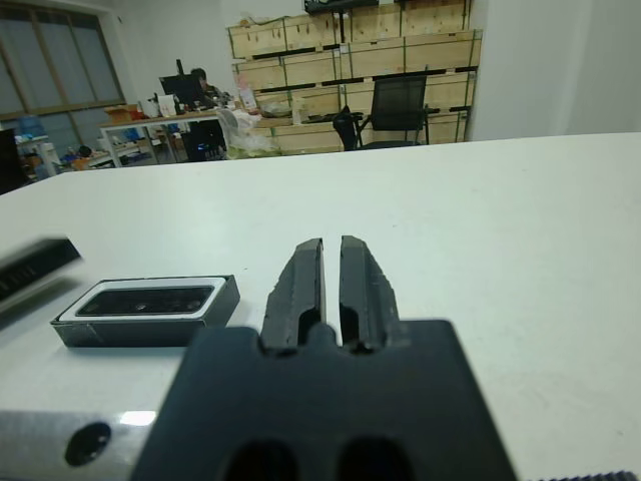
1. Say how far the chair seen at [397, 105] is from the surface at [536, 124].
1.00 metres
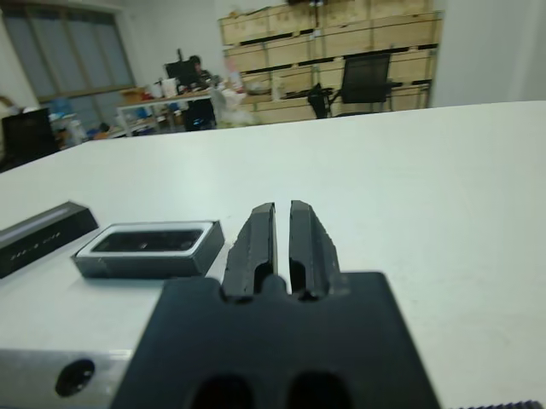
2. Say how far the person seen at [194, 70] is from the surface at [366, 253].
3.64 metres
